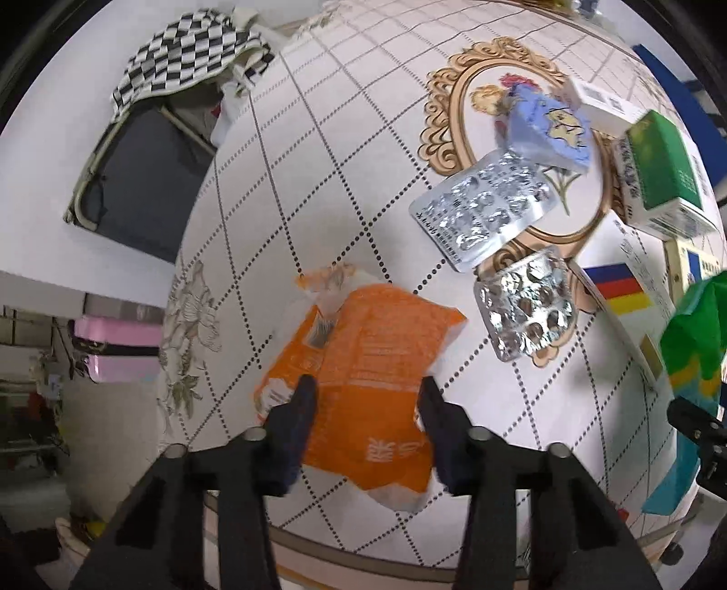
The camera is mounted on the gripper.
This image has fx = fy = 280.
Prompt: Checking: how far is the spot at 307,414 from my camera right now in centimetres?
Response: 9.8

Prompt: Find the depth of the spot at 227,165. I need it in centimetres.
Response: 22.1

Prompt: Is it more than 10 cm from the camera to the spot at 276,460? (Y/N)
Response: N

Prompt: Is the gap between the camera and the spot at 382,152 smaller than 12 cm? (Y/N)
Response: N

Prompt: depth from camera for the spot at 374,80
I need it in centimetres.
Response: 20.7

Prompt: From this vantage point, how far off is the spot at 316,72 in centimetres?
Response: 22.4

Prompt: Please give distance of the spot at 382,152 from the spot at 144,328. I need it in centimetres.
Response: 105.3

